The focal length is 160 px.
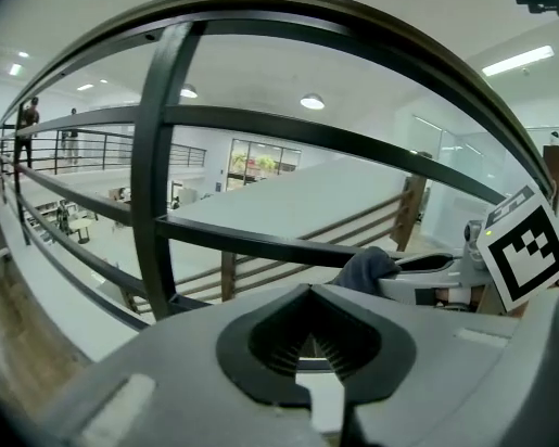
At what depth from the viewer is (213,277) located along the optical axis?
2.040m

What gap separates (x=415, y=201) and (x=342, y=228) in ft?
2.937

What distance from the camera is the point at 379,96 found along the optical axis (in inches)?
83.34

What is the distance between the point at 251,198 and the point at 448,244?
362.5cm

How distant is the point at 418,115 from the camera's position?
1.936 meters

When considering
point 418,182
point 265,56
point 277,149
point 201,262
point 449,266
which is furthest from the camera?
point 277,149

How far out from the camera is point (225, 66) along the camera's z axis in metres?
3.282

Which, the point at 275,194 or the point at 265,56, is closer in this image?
the point at 275,194

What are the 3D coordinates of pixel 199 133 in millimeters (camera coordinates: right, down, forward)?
(-3570, -3714, 6229)

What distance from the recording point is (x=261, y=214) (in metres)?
1.749

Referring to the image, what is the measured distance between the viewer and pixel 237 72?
349.7cm

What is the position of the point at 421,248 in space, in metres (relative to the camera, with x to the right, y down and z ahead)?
(2.062, 0.441, 1.883)

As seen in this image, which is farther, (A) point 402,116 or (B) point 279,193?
(A) point 402,116

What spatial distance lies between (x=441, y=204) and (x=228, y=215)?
3.951m

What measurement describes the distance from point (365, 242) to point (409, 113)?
256.7cm

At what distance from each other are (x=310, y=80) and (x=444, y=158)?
3856 millimetres

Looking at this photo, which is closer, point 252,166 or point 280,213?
point 280,213

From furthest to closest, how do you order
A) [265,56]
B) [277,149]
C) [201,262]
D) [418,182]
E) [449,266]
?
[277,149]
[265,56]
[201,262]
[418,182]
[449,266]

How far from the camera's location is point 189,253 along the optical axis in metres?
1.986

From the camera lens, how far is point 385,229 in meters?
1.657

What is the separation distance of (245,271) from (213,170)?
22.546 feet

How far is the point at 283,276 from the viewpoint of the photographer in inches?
75.36

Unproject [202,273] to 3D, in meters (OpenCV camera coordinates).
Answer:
(-0.983, 0.648, 2.031)
